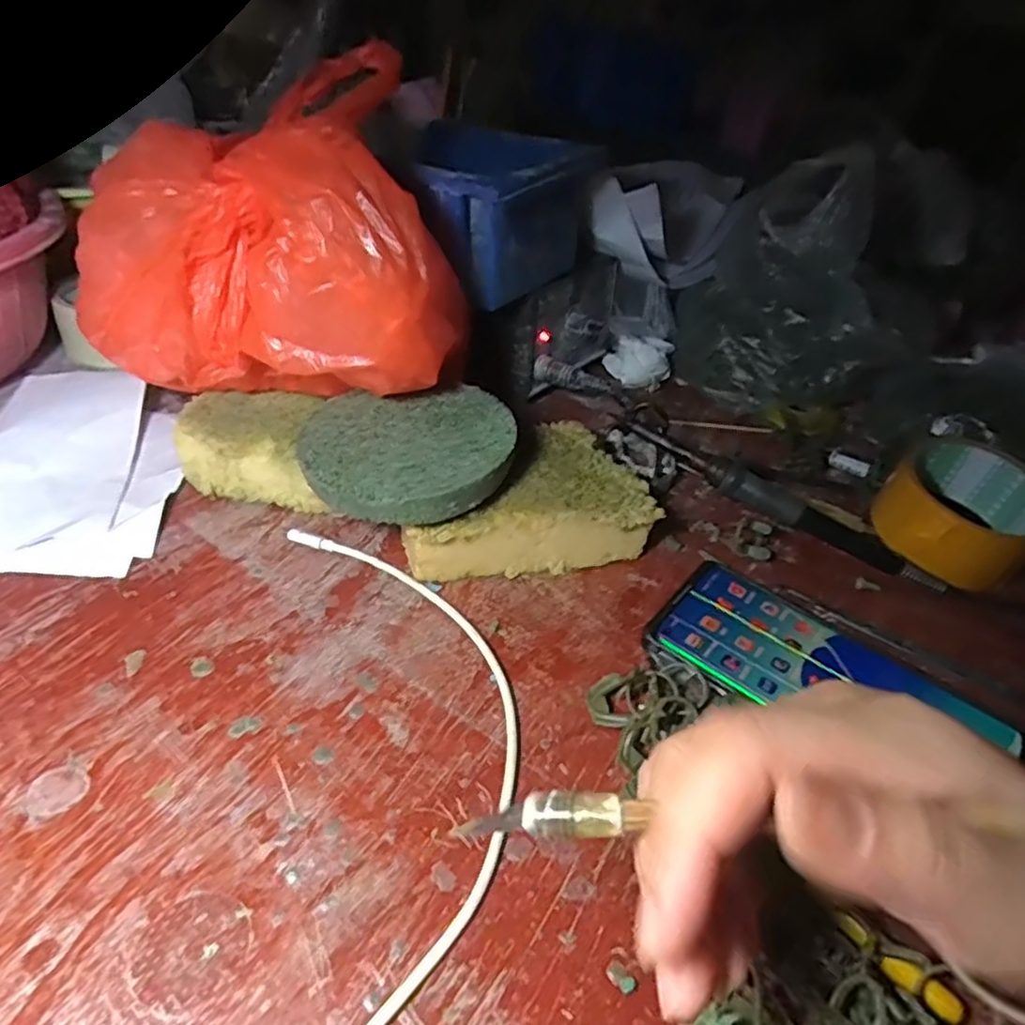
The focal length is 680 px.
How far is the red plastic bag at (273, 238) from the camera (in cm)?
35.2
